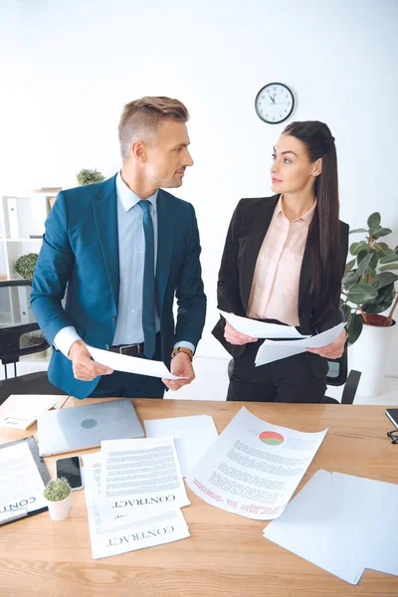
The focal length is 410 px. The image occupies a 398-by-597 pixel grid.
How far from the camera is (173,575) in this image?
0.74m

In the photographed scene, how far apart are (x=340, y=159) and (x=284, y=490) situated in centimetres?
322

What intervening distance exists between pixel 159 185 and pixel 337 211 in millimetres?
682

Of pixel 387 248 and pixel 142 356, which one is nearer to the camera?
pixel 142 356

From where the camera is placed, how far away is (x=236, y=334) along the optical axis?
140 centimetres

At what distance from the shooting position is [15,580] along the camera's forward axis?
0.73m

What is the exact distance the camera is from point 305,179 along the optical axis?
1600 millimetres

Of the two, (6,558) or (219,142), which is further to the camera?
(219,142)

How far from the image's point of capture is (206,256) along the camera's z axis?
405 cm

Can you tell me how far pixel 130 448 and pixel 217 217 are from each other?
313 centimetres

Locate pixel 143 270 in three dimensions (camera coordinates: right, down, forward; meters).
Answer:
(-0.20, -0.10, 1.48)

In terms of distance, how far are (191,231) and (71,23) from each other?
3.31 metres

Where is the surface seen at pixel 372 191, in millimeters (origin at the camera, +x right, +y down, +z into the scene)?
(1480, -912, 3516)

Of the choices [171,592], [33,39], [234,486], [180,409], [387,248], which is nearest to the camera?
[171,592]

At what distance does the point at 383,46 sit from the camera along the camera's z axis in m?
3.26

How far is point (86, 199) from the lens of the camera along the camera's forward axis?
4.66ft

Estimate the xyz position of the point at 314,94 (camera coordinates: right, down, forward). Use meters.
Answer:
(0.97, -1.71, 3.46)

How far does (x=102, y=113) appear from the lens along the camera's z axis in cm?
391

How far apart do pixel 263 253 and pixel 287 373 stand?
481 mm

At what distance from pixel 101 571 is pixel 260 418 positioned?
2.06ft

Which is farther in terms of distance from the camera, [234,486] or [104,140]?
[104,140]

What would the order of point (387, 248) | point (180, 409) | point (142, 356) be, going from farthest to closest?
point (387, 248), point (142, 356), point (180, 409)

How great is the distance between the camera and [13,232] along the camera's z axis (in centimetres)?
379
